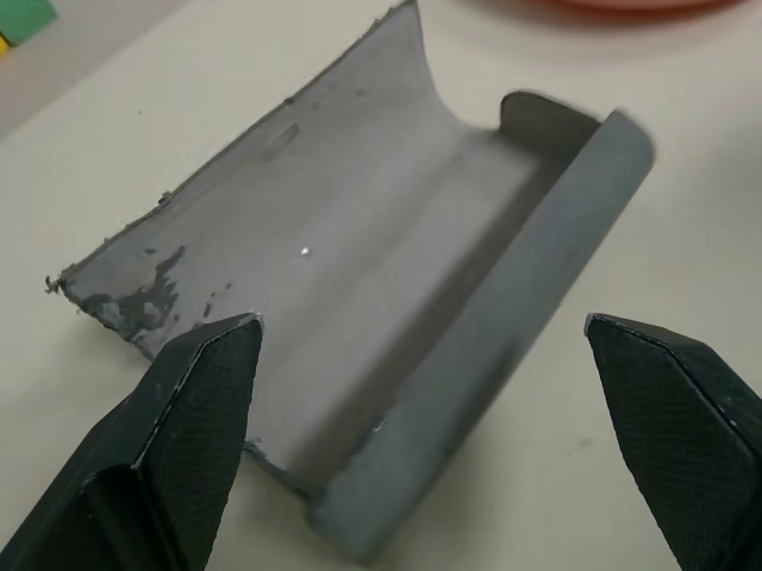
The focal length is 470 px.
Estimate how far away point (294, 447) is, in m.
0.132
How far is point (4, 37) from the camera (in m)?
0.290
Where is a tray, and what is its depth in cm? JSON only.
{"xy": [357, 263], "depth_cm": 16.4}
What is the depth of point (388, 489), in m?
0.104
